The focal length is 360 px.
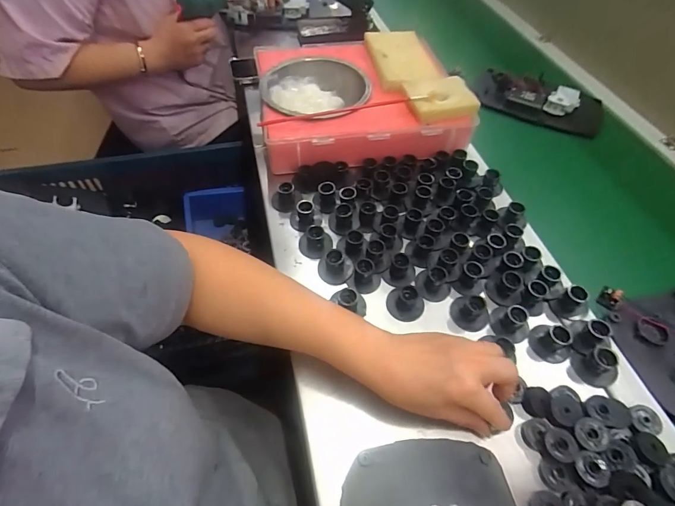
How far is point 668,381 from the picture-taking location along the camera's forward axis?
1.202 feet

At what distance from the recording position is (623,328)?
39.7 cm

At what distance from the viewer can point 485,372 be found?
0.993 feet

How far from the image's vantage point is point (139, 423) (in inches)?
8.78

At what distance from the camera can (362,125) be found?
486 mm

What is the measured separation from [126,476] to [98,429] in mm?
34

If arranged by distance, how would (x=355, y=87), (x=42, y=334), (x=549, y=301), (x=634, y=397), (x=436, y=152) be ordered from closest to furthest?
(x=42, y=334) → (x=634, y=397) → (x=549, y=301) → (x=436, y=152) → (x=355, y=87)

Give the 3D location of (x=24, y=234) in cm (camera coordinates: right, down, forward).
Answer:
(-17.5, -1.0, 20.3)

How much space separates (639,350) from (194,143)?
83.5 centimetres

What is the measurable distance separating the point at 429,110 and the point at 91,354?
467 millimetres

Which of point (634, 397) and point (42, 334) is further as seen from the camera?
point (634, 397)

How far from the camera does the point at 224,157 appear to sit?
0.78m

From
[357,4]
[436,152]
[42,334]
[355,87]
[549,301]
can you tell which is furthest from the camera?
[357,4]

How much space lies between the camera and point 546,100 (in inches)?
23.89

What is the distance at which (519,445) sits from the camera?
34.1 centimetres

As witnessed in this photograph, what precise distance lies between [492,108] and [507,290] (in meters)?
0.36

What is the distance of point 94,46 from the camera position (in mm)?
607

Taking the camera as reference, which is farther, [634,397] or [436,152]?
[436,152]

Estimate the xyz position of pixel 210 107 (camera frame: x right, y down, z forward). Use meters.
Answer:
(-0.275, -0.316, 0.786)

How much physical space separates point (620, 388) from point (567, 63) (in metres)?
0.72

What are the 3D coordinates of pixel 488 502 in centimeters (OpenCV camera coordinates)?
(12.4, 20.4, 29.6)

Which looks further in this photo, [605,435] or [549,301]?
[549,301]

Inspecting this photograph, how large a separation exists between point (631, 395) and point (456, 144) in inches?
14.12
